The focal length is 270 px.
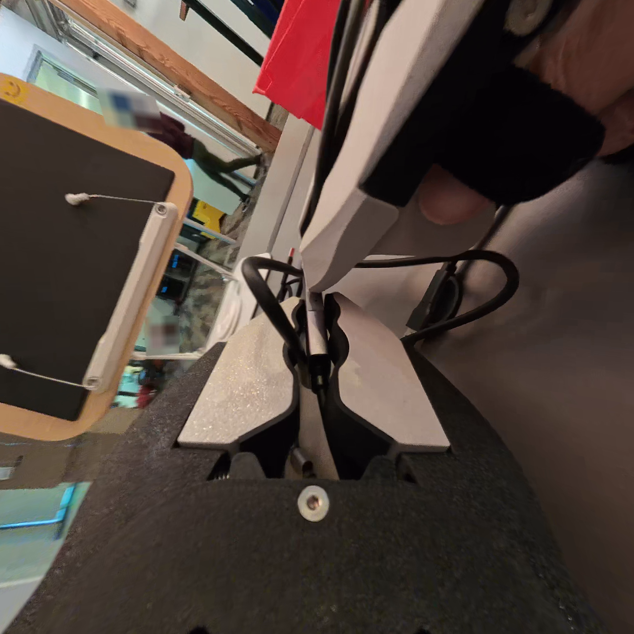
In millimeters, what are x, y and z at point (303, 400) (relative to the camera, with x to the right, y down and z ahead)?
(-11, 68, 217)

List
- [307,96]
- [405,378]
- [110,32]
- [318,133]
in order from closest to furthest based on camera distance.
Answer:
[405,378] < [307,96] < [318,133] < [110,32]

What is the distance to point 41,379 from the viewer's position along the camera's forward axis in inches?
10.59

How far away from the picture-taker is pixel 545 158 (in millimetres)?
61

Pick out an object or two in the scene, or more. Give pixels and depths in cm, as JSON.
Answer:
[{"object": "hub", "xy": [315, 329], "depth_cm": 10.6}]

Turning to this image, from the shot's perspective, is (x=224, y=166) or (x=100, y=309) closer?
(x=100, y=309)

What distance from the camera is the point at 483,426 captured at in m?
0.068

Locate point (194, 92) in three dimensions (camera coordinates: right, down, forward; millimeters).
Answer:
(-1074, -1965, 2329)

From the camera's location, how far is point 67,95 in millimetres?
3017

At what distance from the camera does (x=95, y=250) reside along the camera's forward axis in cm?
27.8

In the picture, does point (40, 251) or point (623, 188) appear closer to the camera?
point (623, 188)

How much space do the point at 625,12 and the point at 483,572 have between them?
0.333 ft

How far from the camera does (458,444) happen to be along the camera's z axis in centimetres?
6.4

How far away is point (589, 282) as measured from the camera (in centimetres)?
10.1

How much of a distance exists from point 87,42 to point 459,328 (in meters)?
5.275

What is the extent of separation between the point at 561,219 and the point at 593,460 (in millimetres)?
94

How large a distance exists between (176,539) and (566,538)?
117 millimetres

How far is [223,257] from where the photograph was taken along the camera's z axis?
4182mm
